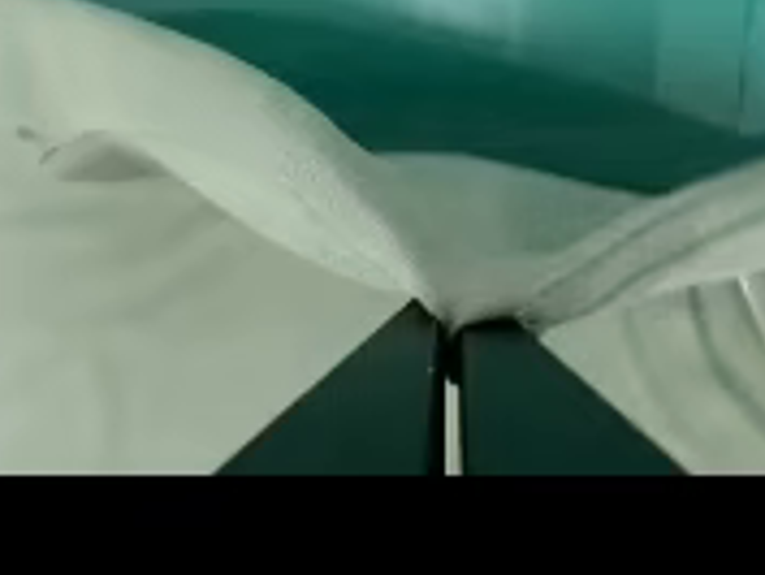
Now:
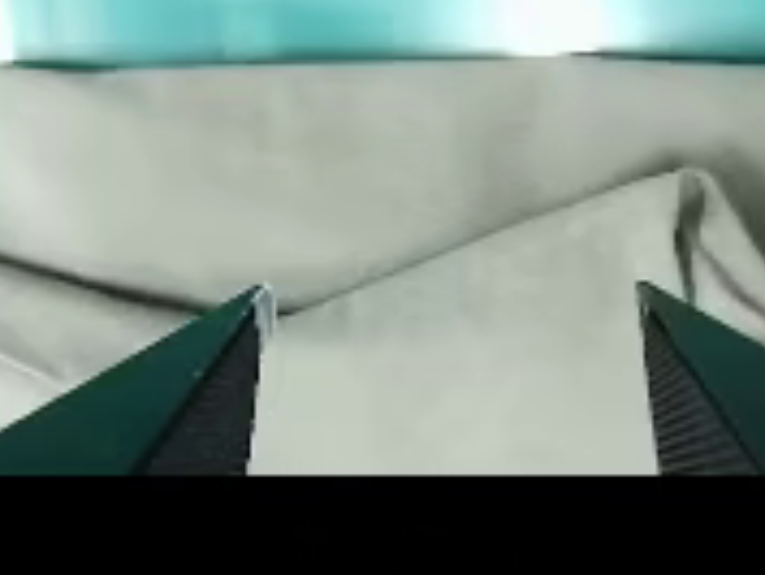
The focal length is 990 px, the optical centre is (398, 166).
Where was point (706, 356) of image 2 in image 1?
on the gripper
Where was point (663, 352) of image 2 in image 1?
on the gripper
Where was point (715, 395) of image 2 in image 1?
on the gripper
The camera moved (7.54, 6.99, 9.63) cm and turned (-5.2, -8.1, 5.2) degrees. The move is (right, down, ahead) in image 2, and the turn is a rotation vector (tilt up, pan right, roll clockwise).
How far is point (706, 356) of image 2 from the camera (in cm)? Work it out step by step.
Match in image 1: it moves with the camera, so can't triangulate
Depth ≈ 13.4 cm
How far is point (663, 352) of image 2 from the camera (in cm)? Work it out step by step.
Match in image 1: it moves with the camera, so can't triangulate
Depth ≈ 14.9 cm
